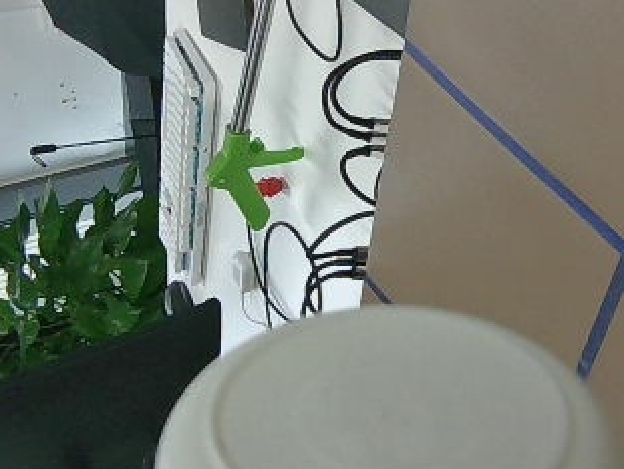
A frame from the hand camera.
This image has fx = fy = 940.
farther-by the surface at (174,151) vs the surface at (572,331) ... 0.80 m
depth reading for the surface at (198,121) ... 1.29 m
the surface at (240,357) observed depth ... 0.14 m
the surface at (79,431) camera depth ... 1.04 m
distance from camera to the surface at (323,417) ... 0.13 m
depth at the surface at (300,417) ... 0.13 m
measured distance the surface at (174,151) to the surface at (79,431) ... 0.50 m
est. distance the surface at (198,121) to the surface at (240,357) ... 1.17 m
